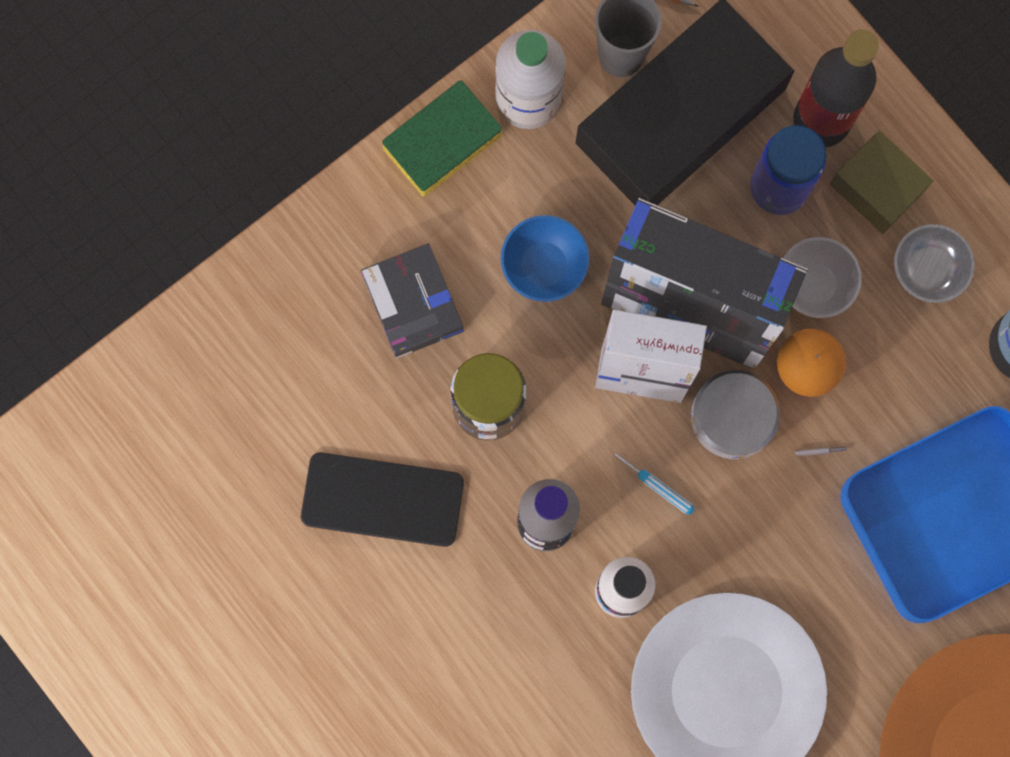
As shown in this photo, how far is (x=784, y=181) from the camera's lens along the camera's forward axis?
2028 millimetres

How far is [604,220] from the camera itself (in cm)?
214.0

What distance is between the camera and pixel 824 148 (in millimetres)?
2023

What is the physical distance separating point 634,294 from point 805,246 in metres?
0.20

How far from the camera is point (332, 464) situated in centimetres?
208.6

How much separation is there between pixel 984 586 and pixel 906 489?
0.12m

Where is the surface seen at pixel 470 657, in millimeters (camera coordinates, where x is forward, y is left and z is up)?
(2063, 33, -271)

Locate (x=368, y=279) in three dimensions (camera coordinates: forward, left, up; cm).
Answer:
(209.6, 13.5, 9.8)

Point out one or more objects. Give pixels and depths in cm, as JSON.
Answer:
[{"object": "bowl", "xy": [934, 263], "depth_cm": 213.1}, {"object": "phone", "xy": [382, 499], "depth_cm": 208.1}]

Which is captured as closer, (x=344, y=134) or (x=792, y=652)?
(x=792, y=652)

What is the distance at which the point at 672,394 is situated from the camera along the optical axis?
207.2cm

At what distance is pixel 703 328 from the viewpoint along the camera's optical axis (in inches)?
75.71

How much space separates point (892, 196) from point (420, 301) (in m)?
0.48

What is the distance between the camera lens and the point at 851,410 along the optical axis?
2.11 meters

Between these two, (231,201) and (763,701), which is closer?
(763,701)

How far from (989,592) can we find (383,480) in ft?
1.96

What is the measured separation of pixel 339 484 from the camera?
2083 mm
